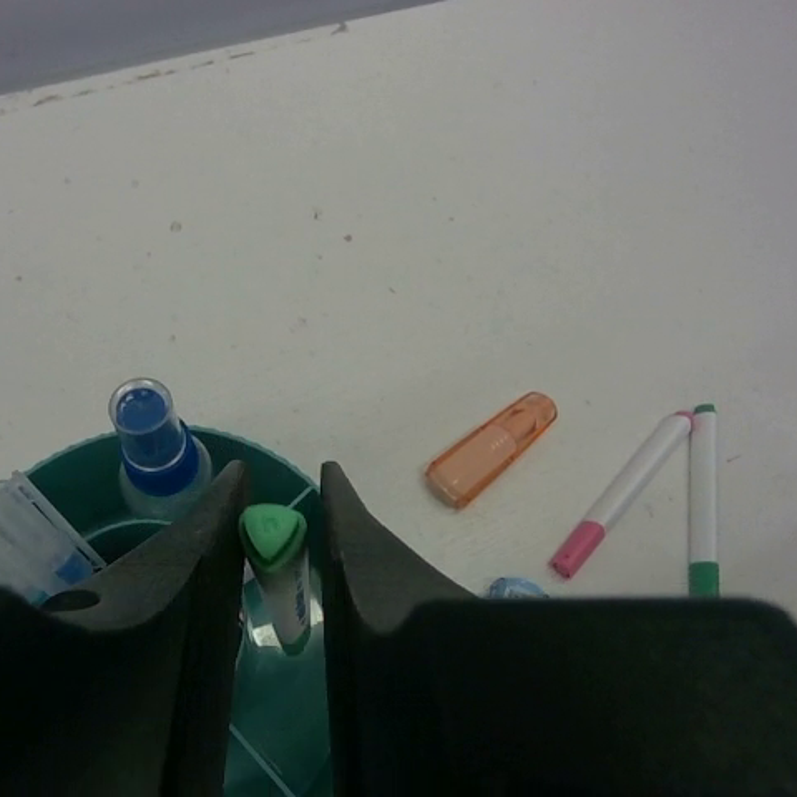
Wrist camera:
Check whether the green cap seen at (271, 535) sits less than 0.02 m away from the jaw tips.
No.
